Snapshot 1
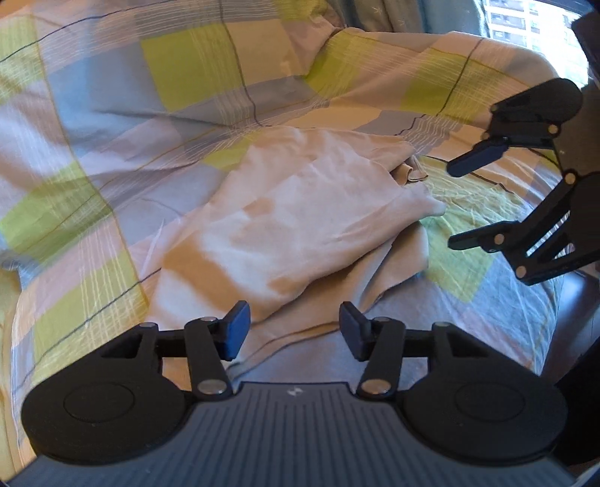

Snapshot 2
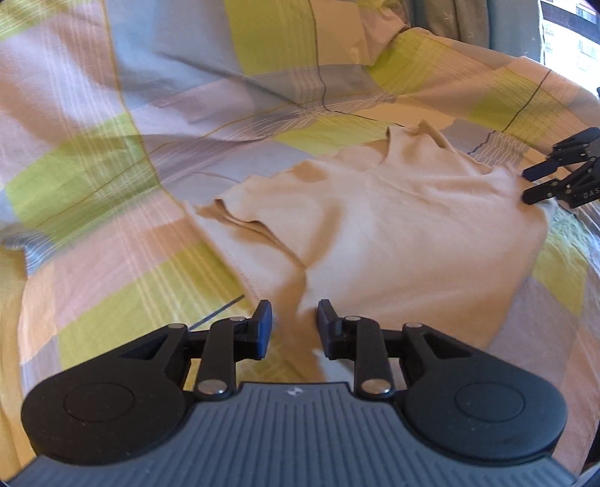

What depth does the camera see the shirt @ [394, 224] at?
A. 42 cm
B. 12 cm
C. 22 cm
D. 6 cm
C. 22 cm
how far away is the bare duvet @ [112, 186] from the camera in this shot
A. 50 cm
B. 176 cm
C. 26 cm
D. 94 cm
C. 26 cm
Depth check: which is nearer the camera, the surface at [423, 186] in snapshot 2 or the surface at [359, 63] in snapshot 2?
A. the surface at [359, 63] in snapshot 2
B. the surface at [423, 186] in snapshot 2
B. the surface at [423, 186] in snapshot 2
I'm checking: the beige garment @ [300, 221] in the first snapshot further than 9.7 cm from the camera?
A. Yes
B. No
A. Yes
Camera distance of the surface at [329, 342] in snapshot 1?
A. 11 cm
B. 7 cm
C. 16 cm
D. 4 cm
C. 16 cm
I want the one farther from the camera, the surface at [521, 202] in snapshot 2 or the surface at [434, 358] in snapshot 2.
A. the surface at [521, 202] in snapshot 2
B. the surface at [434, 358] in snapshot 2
A. the surface at [521, 202] in snapshot 2
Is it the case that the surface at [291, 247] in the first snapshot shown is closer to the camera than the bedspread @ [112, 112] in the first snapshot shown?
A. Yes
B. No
A. Yes
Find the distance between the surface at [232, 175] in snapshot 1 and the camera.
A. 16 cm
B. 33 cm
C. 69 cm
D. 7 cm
B. 33 cm
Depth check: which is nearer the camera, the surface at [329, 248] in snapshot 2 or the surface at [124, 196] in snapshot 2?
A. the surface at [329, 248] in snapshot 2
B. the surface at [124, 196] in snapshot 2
A. the surface at [329, 248] in snapshot 2
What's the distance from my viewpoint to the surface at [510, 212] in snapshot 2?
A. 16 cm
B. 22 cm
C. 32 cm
B. 22 cm
